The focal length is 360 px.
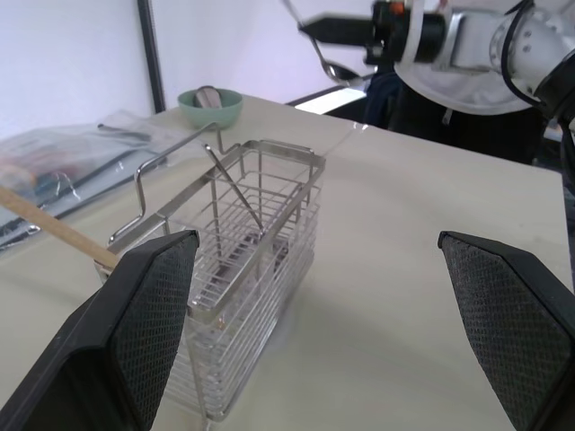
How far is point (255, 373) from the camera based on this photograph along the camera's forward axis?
297mm

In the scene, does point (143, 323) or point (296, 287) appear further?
point (296, 287)

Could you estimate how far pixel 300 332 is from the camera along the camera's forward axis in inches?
13.09

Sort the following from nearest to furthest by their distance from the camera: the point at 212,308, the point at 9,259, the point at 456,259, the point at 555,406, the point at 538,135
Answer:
the point at 555,406, the point at 456,259, the point at 212,308, the point at 9,259, the point at 538,135

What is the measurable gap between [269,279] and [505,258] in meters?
0.208

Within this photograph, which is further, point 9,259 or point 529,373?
point 9,259

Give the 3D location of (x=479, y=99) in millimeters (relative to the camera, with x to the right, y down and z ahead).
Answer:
(408, -250, 745)

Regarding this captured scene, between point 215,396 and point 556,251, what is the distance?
1.457 ft

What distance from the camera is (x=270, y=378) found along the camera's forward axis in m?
0.294

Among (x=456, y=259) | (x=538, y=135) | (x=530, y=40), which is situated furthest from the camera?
(x=538, y=135)

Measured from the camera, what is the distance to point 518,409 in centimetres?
6.8

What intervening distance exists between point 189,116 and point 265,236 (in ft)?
1.772

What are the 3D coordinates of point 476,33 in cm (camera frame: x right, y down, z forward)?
(18.3, -17.8, 33.9)

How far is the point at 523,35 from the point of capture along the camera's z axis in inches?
12.50

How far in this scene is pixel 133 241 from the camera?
0.232 m

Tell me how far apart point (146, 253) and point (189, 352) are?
0.540ft

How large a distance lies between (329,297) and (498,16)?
0.320m

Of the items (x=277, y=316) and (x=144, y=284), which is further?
(x=277, y=316)

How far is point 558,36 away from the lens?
0.307 m

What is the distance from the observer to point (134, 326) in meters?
0.063

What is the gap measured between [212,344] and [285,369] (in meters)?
0.121

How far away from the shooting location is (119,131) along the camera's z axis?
665 mm

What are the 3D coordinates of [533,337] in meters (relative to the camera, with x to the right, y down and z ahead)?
(0.045, 0.022, 0.064)
